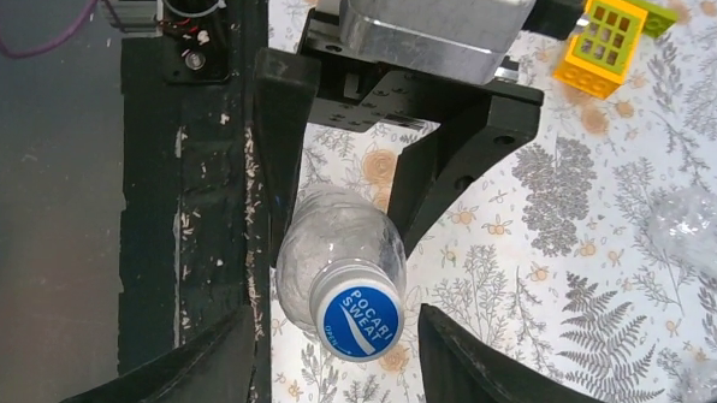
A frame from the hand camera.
> does the blue-and-white label sit more than 1.1 inches away from the gripper's straight-ahead line?
A) No
B) Yes
A
> Work out the camera-relative left/right, up/down and forward/back move that takes the blue-and-white label at (360, 324) to the spot where the bottle at (342, 270) is. (Unit: inches)
0.2 inches left, 0.7 inches up, 0.3 inches forward
